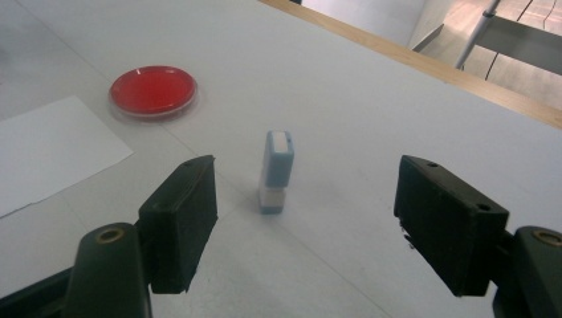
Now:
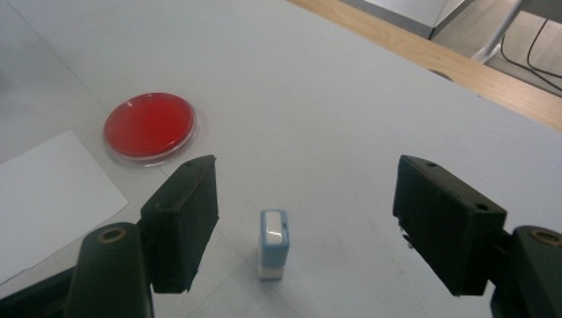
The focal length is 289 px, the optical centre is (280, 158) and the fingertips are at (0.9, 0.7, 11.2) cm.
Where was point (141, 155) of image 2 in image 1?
[145, 114]
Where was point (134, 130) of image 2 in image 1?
[139, 93]
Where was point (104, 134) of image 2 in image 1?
[109, 95]
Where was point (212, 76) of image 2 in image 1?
[211, 58]
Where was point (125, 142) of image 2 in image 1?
[130, 102]
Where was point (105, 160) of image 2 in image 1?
[109, 119]
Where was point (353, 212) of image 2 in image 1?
[343, 163]
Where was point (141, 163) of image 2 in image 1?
[145, 121]
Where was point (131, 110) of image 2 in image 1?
[136, 77]
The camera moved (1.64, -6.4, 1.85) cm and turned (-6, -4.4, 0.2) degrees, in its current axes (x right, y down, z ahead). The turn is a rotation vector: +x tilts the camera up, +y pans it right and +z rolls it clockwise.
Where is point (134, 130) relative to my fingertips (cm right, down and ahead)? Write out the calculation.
In image 1: (139, 93)
Lens distortion: small
Corrected for the turn = (139, 93) rotated by (6, 4.4, -0.2) degrees = (162, 64)
Parallax in y = 64 − 130 = -66 px
Pixels from centre = 64 − 158 = -94 px
Depth = (focal length × move down − pixels from centre × move ahead) ÷ parallax = (289 × (-6.4) − (-94) × 1.85) ÷ (-66) = (-1849.6 − (-173.9)) ÷ (-66) = -1675.7 ÷ (-66) = 25.4 cm
Right of the camera = (x − centre x) × depth ÷ focal length = (134 − 280) × 25.4 ÷ 289 = -12.8 cm
Down from the camera = (y − centre y) × depth ÷ focal length = (130 − 158) × 25.4 ÷ 289 = -2.5 cm
From the fingertips = (right, down, depth) − fingertips = (-12.8, -2.5, 25.4) − (0.9, 0.7, 11.2) = (-13.7, -3.2, 14.2) cm
Between the fingers? no
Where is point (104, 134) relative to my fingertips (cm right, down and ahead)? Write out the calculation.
In image 1: (109, 95)
Lens distortion: small
Corrected for the turn = (109, 95) rotated by (6, 4.4, -0.2) degrees = (133, 66)
Parallax in y = 66 − 134 = -68 px
Pixels from centre = 66 − 158 = -92 px
Depth = (focal length × move down − pixels from centre × move ahead) ÷ parallax = (289 × (-6.4) − (-92) × 1.85) ÷ (-68) = (-1849.6 − (-170.2)) ÷ (-68) = -1679.4 ÷ (-68) = 24.7 cm
Right of the camera ≈ -15.2 cm
Down from the camera ≈ -2.1 cm
From the fingertips = (right, down, depth) − fingertips = (-15.2, -2.1, 24.7) − (0.9, 0.7, 11.2) = (-16.1, -2.8, 13.5) cm
Between the fingers? no
